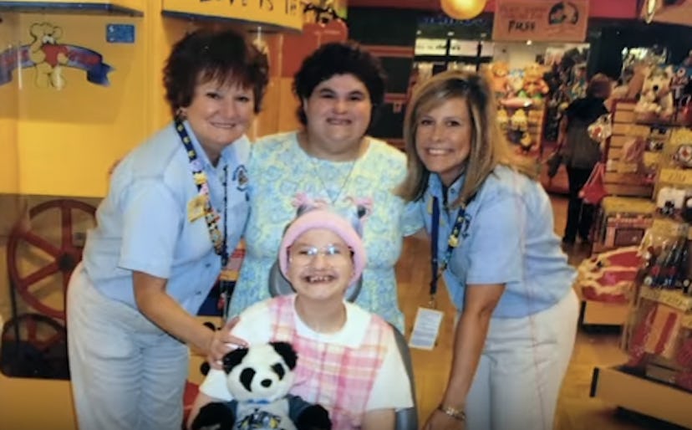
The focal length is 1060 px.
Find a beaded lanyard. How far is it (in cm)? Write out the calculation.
Pixel: (205, 195)
Edges: (178, 120), (225, 265)
Size in the image = sqrt((225 - 178)^2 + (265 - 120)^2) = 152 px
Actual size ≈ 36.6 cm
Depth = focal length * actual size / size in the image = 1060 * 36.6 / 152 = 255.2 cm
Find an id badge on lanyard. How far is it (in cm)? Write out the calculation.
Pixel: (430, 313)
Edges: (422, 348), (462, 206)
Size in the image = sqrt((462 - 422)^2 + (348 - 206)^2) = 148 px
Actual size ≈ 37.8 cm
Depth = focal length * actual size / size in the image = 1060 * 37.8 / 148 = 270.7 cm
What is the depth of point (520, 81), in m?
2.490
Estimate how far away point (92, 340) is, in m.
2.756
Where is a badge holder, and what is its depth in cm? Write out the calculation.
Pixel: (426, 326)
Edges: (419, 349), (434, 294)
Size in the image = sqrt((434 - 419)^2 + (349 - 294)^2) = 57 px
Actual size ≈ 14.4 cm
Depth = focal length * actual size / size in the image = 1060 * 14.4 / 57 = 267.8 cm
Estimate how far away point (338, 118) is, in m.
2.551
